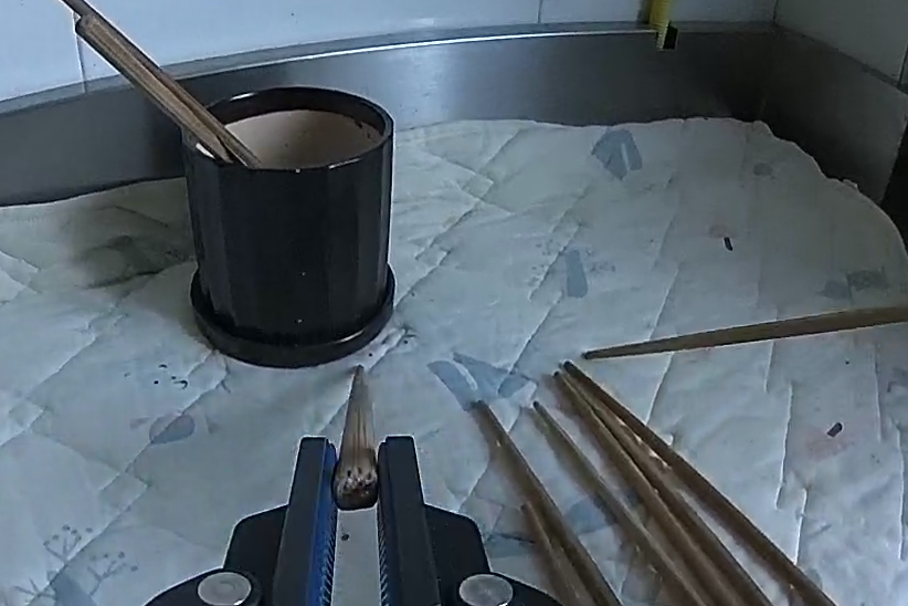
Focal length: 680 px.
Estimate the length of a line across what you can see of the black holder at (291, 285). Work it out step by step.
True size ≈ 15.3 cm
Edges: (288, 86), (290, 366)
Size in the image = √((290 - 288)² + (366 - 86)²) = 280 px
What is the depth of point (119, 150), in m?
0.38
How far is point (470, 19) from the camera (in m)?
0.46
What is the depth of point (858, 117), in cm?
50.5
